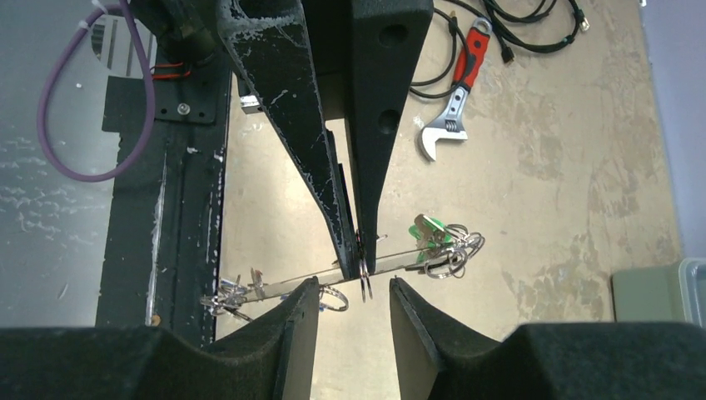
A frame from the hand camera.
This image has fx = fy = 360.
[request] Estimate how far from the lens the red-handled wrench at (x=454, y=100) is.
[reply] Roughly 51.1cm.
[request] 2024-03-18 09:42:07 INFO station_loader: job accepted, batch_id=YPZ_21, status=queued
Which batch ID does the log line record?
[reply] YPZ_21
[request] What is the depth value of point (x=137, y=72)?
[reply] Roughly 41.2cm.
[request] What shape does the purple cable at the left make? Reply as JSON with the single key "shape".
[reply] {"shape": "loop"}
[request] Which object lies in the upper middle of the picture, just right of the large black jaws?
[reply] It is an adjustable wrench with a red and black handle.
[request] Which is nearer to us in this shot, point (x=589, y=106) or point (x=484, y=262)?
[reply] Point (x=484, y=262).
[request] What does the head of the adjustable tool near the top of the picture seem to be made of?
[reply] Shiny metal
